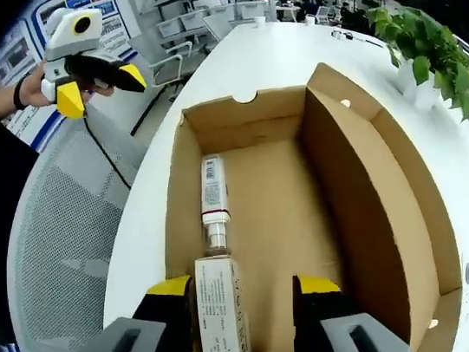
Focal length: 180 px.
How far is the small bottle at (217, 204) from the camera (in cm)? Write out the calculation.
Actual size ≈ 2.6 cm
Edges: (202, 206), (227, 203)
Apparent size = √((227 − 202)² + (206 − 203)²) = 25 px
Depth = focal length × actual size ÷ apparent size = 180 × 2.6 ÷ 25 = 18.7 cm
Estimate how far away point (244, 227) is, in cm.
20.0
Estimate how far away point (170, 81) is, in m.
1.262
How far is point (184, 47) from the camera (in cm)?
135.6
